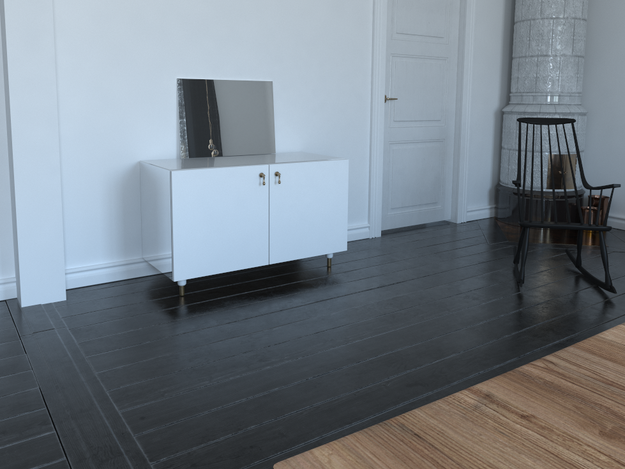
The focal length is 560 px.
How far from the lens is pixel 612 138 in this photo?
4.95 metres

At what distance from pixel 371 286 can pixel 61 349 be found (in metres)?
1.73

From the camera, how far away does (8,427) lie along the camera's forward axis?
6.58 feet

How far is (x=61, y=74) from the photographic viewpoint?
3074mm

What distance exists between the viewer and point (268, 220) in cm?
339

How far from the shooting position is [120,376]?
2.35m

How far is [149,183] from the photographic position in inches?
130

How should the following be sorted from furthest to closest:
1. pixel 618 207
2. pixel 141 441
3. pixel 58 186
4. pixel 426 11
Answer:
pixel 618 207 → pixel 426 11 → pixel 58 186 → pixel 141 441

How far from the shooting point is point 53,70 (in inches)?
113

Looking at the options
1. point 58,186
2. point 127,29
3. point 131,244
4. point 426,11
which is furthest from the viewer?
point 426,11

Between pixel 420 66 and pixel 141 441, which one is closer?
pixel 141 441

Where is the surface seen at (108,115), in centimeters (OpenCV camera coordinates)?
(-121, -70, 327)

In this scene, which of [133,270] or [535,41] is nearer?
[133,270]

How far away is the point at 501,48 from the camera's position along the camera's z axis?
5.12 meters

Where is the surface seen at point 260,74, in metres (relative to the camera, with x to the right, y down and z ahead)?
(-0.36, -1.10, 3.77)

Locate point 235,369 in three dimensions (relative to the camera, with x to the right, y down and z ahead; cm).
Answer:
(-32, 56, 242)

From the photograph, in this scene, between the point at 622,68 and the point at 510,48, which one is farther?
the point at 510,48

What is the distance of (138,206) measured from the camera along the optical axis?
11.4 feet

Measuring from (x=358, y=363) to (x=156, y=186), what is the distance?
1.55 metres

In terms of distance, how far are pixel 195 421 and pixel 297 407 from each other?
37 centimetres

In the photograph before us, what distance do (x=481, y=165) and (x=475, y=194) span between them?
0.28m

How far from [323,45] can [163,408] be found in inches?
111

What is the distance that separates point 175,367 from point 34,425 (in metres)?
0.58
